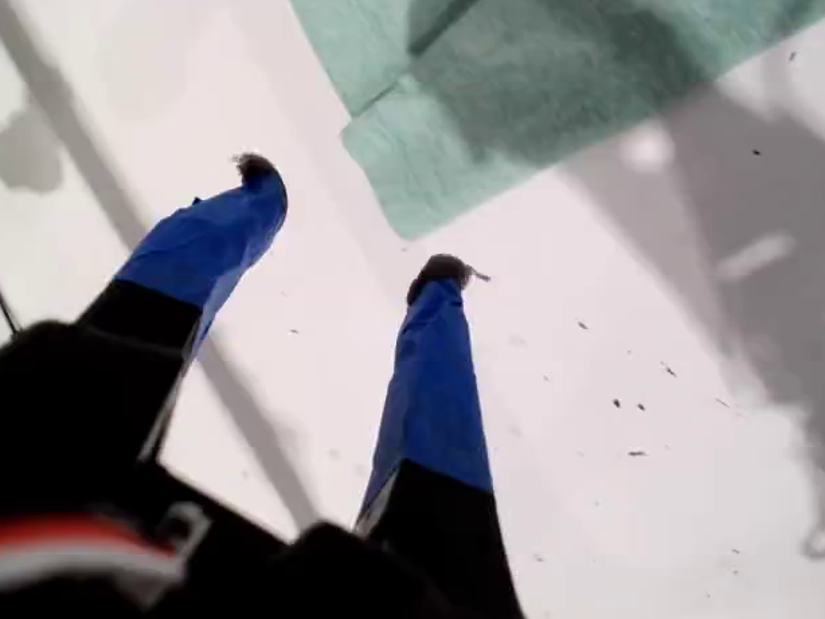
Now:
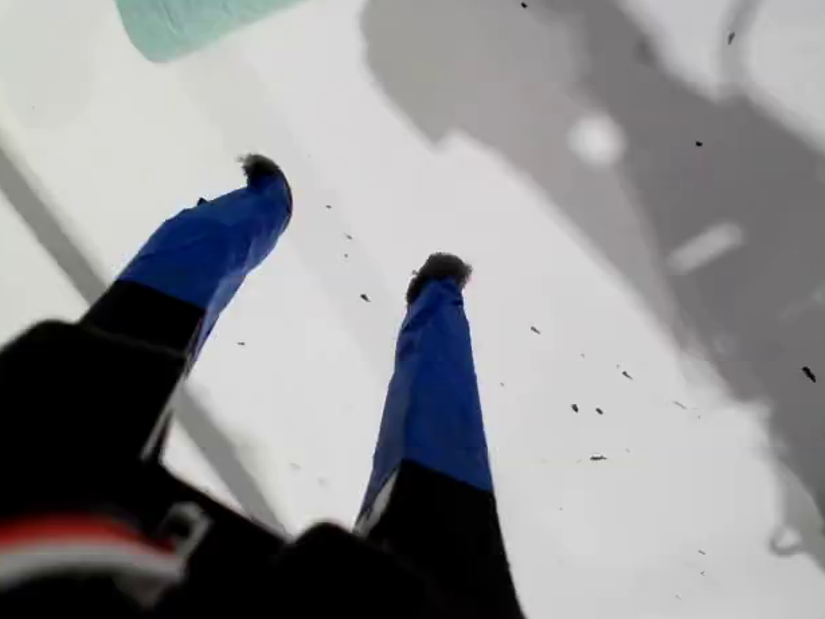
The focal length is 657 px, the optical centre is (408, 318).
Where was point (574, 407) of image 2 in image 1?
[616, 402]
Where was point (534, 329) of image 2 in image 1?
[581, 324]
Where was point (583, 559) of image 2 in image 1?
[615, 556]
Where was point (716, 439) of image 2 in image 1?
[755, 440]
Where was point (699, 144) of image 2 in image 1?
[755, 152]
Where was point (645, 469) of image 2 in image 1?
[683, 468]
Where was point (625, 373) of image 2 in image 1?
[669, 370]
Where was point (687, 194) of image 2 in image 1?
[739, 199]
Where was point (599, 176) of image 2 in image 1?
[652, 183]
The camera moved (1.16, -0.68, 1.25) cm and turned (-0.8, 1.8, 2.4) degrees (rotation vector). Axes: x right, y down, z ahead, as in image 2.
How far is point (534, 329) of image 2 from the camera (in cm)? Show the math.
Match in image 1: (581, 324)
Lens distortion: small
Without the rotation = (581, 324) rotated by (0.8, -1.8, -2.4) degrees = (559, 308)
Shift in x = 559 - 534 = 25 px
Pixels from centre = 559 - 408 = 151 px
Depth = (focal length * move right - pixels from centre * move ahead) / shift = (657 * 1.16 - 151 * 1.25) / 25 = (762.12 - 188.75) / 25 = 573.37 / 25 = 22.9 cm
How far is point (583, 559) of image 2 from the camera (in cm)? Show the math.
Match in image 1: (615, 556)
Lens distortion: small
Without the rotation = (615, 556) rotated by (0.8, -1.8, -2.4) degrees = (601, 535)
Shift in y = 535 - 559 = -24 px
Pixels from centre = 535 - 318 = 217 px
Depth = (focal length * move down - pixels from centre * move ahead) / shift = (657 * (-0.68) - 217 * 1.25) / (-24) = (-446.76 - 271.25) / (-24) = -718.01 / (-24) = 29.9 cm
